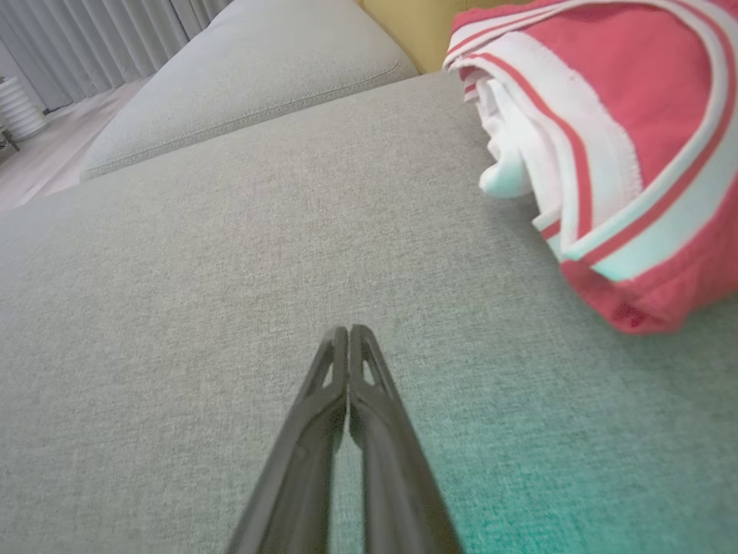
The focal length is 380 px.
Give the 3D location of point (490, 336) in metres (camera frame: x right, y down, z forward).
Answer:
(0.041, 0.021, 0.132)

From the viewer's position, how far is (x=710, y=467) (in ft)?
0.318

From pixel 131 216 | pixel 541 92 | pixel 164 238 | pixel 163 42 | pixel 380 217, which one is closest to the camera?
pixel 541 92

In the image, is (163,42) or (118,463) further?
(163,42)

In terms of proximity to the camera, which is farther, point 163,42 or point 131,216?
point 163,42

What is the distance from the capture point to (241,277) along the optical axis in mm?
177

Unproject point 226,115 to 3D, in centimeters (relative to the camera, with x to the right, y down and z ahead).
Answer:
(-20.1, -22.6, 53.8)

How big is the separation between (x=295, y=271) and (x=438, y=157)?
4.08 inches

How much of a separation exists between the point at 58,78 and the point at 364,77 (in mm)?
3914

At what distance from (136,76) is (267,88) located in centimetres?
351.4

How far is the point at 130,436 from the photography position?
130 millimetres

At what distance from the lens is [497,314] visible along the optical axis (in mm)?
137

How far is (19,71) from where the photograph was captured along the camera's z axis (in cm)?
298.0

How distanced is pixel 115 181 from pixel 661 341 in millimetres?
392

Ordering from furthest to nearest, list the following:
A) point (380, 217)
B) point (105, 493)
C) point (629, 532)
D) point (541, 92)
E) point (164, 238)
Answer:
point (164, 238), point (380, 217), point (541, 92), point (105, 493), point (629, 532)

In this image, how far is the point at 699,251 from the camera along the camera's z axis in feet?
0.335

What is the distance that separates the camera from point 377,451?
0.066 metres

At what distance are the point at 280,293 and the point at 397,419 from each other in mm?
106

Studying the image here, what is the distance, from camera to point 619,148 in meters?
0.118

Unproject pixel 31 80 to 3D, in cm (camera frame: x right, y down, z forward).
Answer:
(-285.3, -167.9, 306.3)

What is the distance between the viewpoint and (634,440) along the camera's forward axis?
104 millimetres

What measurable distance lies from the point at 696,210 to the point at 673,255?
1.7 centimetres

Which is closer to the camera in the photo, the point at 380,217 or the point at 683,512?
the point at 683,512
